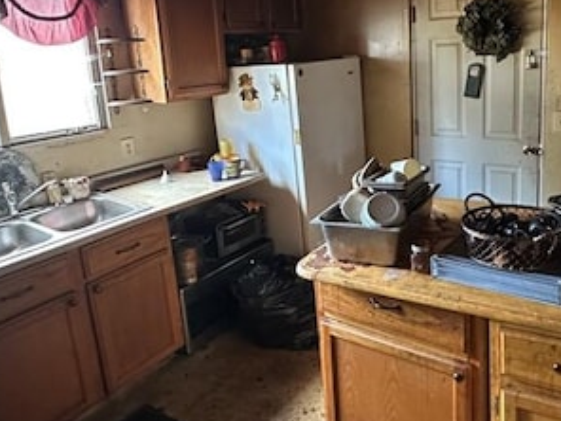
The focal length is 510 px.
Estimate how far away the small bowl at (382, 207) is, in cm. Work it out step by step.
Endpoints: (359, 211), (406, 211)
Real size ≈ 14.1 cm
Size in the image = 406 − 359 = 47 px
Depth = focal length × real size ÷ size in the image = 510 × 14.1 ÷ 47 = 153.0 cm
